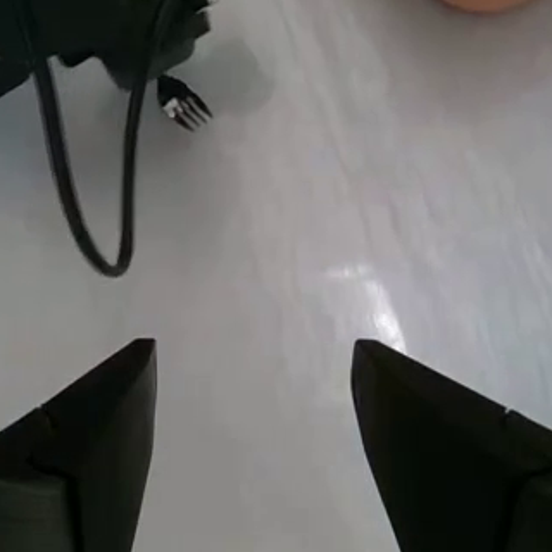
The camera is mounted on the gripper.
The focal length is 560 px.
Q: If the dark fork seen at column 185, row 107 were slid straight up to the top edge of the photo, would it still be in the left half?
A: yes
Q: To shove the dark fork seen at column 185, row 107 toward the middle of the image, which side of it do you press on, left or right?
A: left
